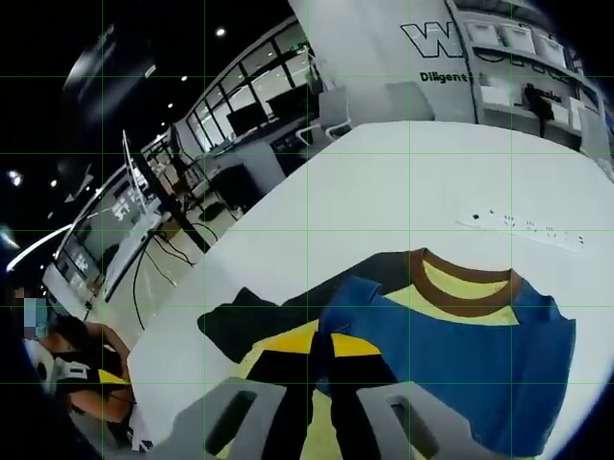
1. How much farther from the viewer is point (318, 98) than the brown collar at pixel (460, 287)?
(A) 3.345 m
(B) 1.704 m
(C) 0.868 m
B
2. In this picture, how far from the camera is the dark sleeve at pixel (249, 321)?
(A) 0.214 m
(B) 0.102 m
A
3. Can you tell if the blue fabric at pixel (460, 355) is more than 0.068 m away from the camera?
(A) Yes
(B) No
A
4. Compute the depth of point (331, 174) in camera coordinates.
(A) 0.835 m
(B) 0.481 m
B
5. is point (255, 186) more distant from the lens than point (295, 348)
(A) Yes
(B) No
A
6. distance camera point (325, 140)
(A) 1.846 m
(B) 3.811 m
A
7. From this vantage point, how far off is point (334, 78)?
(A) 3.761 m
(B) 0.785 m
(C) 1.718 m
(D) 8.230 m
C
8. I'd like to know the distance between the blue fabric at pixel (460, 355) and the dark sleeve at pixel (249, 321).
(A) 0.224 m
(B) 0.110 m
A
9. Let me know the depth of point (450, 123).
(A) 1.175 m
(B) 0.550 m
B
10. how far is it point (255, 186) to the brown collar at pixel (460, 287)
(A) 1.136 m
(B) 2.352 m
B
